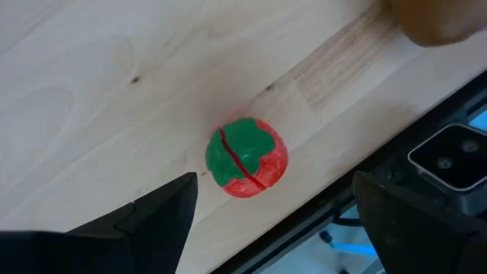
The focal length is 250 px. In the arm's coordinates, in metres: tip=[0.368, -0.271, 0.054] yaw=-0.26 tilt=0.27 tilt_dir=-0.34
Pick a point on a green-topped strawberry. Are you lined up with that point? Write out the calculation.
Green-topped strawberry: at (246, 158)
Spot straight below the gripper: (260, 171)
Offset right in the picture ≈ -0.006 m
Offset up in the picture ≈ 0.007 m
Picture right, in the arm's axes = (cos(yaw), sin(yaw)) = (cos(-0.26), sin(-0.26)) = (0.966, -0.257)
Picture up, in the arm's axes = (-sin(yaw), cos(yaw)) = (0.257, 0.966)
Move = offset right × picture right + offset up × picture up = -0.006 × (0.966, -0.257) + 0.007 × (0.257, 0.966) = (-0.004, 0.008) m
Target = tip + move = (0.368, -0.271) + (-0.004, 0.008) = (0.364, -0.263) m
Distance to move = √((-0.004)² + 0.008²) = 0.009 m
Lined up (within 0.02 m)? 0.009 < 0.02, so yes
